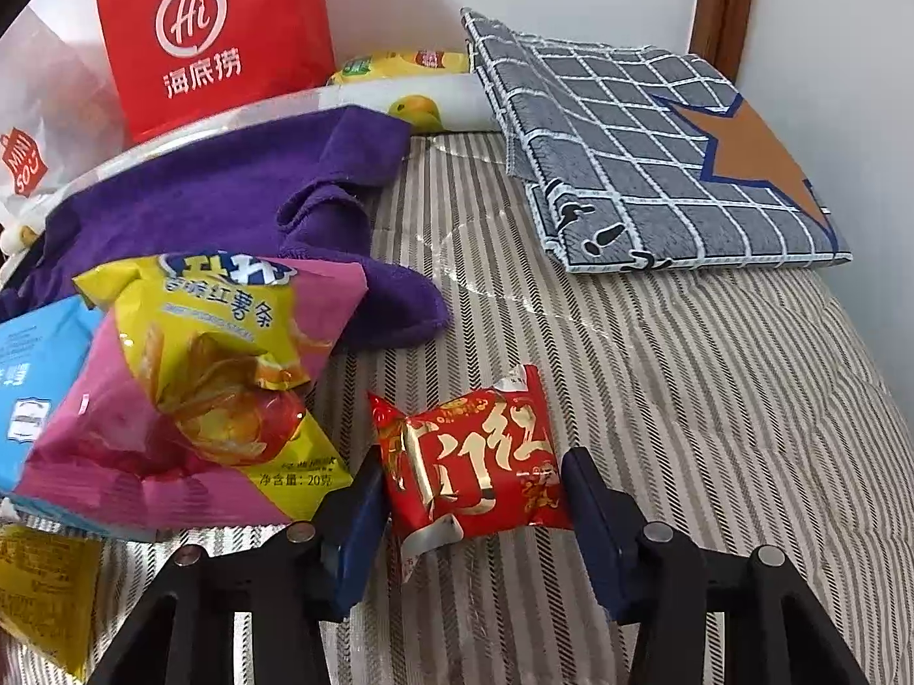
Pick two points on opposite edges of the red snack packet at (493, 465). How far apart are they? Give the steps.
Real size ≈ 4.7 cm
Edges: (387, 485), (554, 454)
Apparent size = √((554 - 387)² + (485 - 454)²) = 170 px
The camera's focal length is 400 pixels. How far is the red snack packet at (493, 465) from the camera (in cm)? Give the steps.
Depth = focal length · real size / apparent size = 400 · 4.7 / 170 = 11.1 cm
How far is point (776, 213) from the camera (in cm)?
19.8
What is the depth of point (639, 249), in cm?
16.7
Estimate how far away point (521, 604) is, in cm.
10.0
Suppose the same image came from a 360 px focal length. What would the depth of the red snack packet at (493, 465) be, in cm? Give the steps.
Depth = focal length · real size / apparent size = 360 · 4.7 / 170 = 10.0 cm
